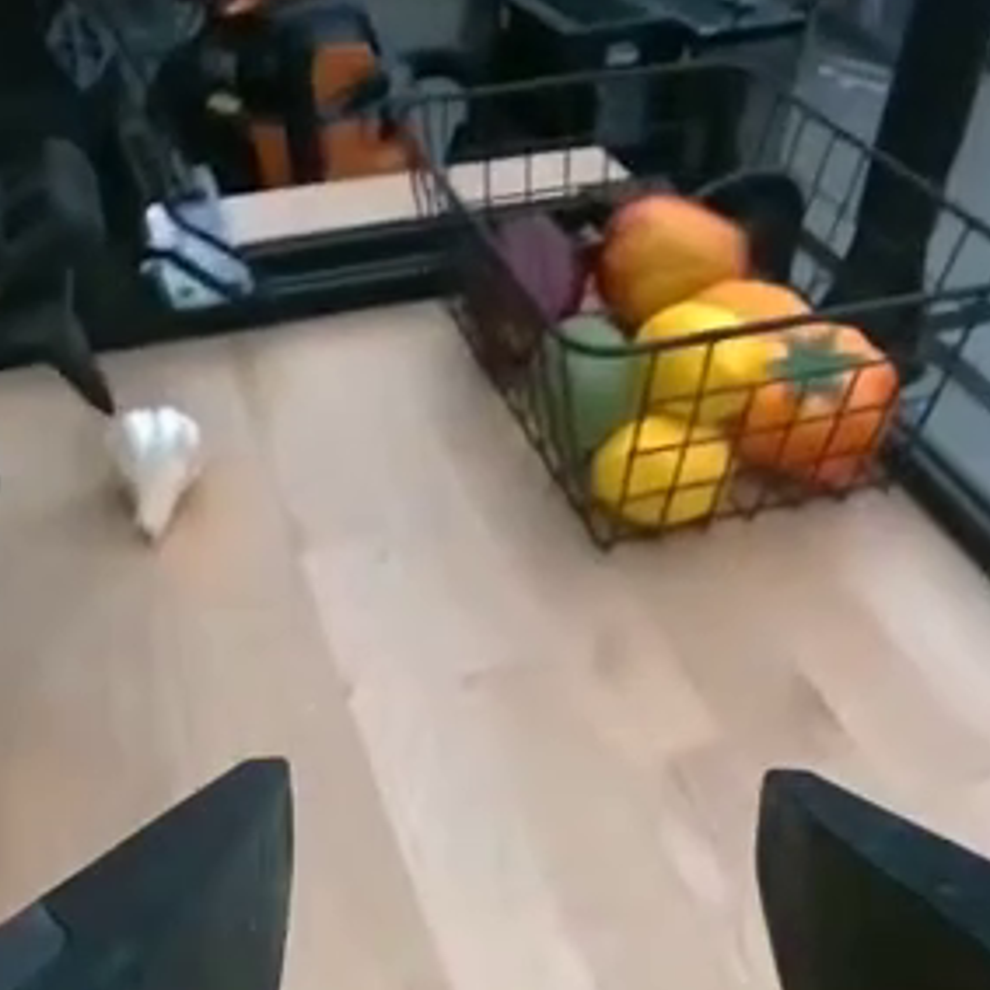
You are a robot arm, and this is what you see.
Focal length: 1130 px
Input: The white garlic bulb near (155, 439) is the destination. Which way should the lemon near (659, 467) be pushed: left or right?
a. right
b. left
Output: b.
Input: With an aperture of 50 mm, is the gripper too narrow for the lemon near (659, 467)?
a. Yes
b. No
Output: a.
